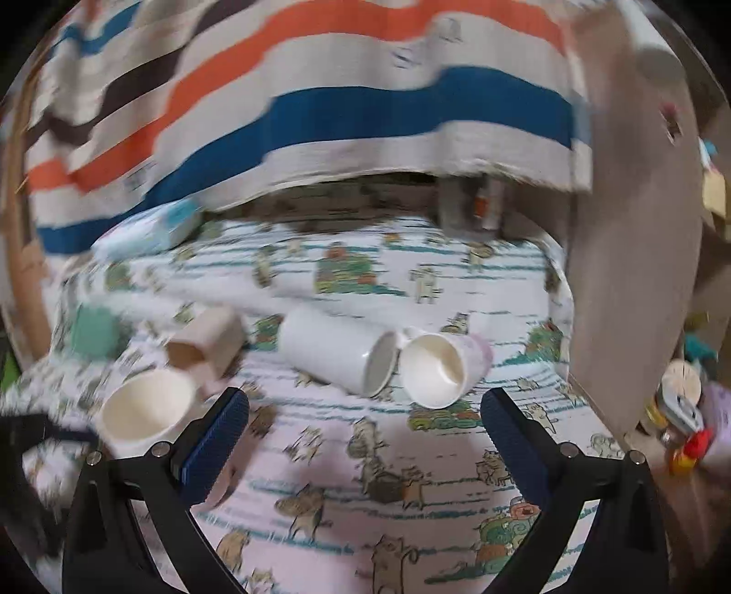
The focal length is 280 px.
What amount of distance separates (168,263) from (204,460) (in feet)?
1.215

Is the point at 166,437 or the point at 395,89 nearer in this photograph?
the point at 166,437

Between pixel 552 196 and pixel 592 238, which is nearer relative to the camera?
pixel 592 238

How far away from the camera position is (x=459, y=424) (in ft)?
0.833

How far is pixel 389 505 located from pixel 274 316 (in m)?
0.274

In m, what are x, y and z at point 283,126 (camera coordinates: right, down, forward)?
(-0.089, -0.196, 0.247)

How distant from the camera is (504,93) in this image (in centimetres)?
18.9

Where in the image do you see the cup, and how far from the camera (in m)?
(146, 411), 0.166 m

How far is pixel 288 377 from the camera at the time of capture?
0.325 meters

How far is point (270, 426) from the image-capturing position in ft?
0.825

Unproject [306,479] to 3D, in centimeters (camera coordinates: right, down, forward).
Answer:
(-4.9, 14.0, 19.5)

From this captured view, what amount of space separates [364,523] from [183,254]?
38.5 cm

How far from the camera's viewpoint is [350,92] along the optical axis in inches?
9.52

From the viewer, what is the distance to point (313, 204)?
45.1 cm

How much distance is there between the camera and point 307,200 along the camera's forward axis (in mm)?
453

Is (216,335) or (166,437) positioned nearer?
(166,437)

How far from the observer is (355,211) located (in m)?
0.426

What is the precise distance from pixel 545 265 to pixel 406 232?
0.202 metres

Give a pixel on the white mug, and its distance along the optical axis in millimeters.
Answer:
(337,356), 274 millimeters
